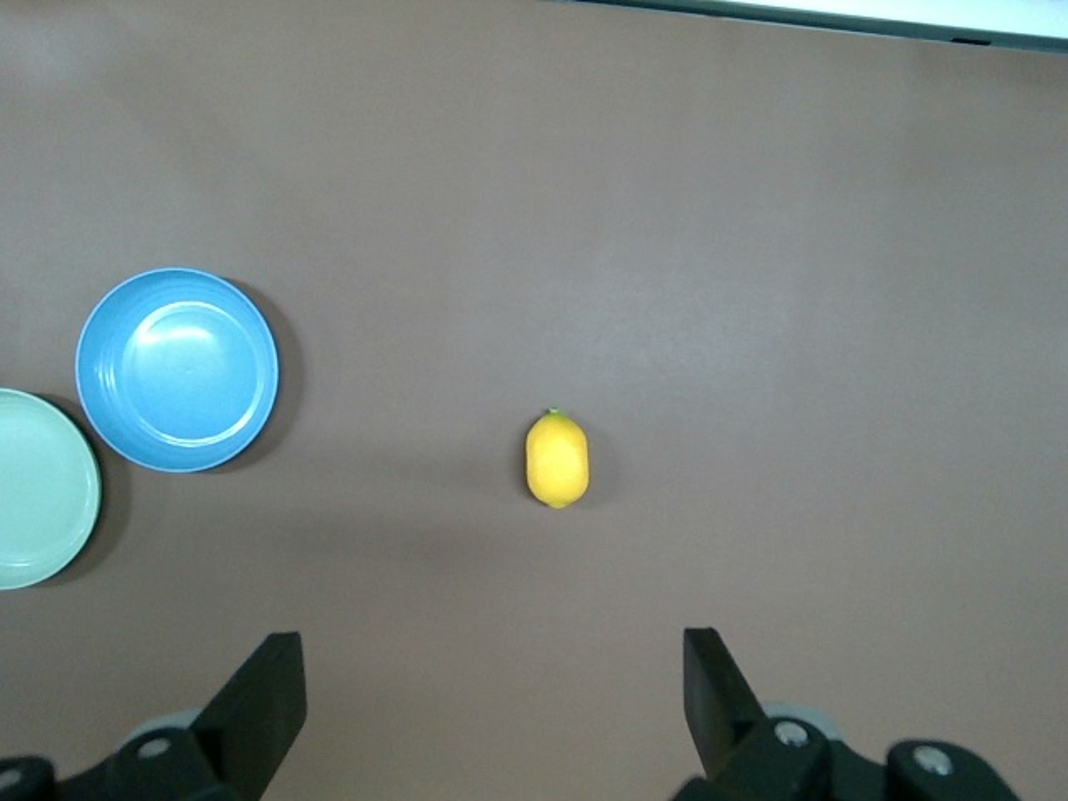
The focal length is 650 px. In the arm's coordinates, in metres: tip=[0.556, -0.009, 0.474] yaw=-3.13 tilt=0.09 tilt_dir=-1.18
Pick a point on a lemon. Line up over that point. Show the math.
Lemon: pixel (558, 458)
Spot straight below the gripper: (538, 454)
Error right in the image ≈ 0.018 m
Error up in the image ≈ -0.002 m
Image right, in the arm's axes = (cos(yaw), sin(yaw)) = (cos(-3.13), sin(-3.13)) = (-1.000, -0.012)
Image up, in the arm's axes = (-sin(yaw), cos(yaw)) = (0.012, -1.000)
Move = error right × image right + error up × image up = 0.018 × (-1.000, -0.012) + (-0.002) × (0.012, -1.000) = (-0.018, 0.002) m
Goal = tip + move = (0.556, -0.009) + (-0.018, 0.002) = (0.538, -0.007) m
Distance to move = √((-0.018)² + 0.002²) = 0.018 m
Already lined up (within 0.02 m)? 0.018 < 0.02, so yes
